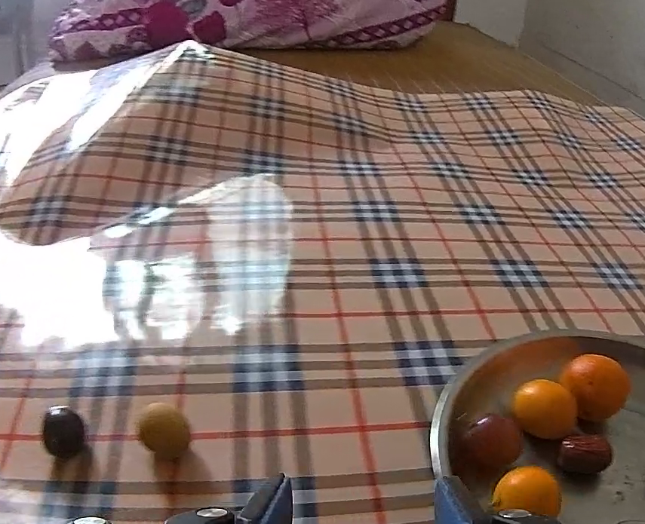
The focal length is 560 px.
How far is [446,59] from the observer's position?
3.712 ft

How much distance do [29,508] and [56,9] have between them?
198.4 cm

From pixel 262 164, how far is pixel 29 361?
0.321 m

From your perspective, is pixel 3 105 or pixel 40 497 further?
pixel 3 105

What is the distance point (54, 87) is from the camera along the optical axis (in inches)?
25.56

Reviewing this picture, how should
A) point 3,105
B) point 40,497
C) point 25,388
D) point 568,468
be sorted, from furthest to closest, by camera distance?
point 3,105, point 25,388, point 568,468, point 40,497

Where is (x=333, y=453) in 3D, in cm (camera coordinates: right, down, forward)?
(0.5, 9.7, 27.4)

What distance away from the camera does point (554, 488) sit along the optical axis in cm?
22.0

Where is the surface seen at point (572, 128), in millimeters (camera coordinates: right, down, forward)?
(344, -199, 724)

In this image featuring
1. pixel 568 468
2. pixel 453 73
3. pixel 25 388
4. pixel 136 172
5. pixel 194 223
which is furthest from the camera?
pixel 453 73

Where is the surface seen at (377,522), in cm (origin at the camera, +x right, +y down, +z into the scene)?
(2.4, 12.0, 24.0)

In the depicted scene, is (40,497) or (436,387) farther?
(436,387)

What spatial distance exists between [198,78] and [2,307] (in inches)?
14.93

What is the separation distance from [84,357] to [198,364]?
76 mm

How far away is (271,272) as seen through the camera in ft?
1.351

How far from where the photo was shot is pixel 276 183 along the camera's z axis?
0.542 meters

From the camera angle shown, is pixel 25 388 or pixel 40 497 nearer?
pixel 40 497

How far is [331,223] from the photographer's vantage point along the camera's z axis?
479mm

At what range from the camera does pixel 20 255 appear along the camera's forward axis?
419mm

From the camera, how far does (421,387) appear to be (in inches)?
12.51

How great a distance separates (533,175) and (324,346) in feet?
1.279

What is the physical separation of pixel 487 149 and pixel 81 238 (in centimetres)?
46.9

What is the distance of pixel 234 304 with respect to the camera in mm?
376
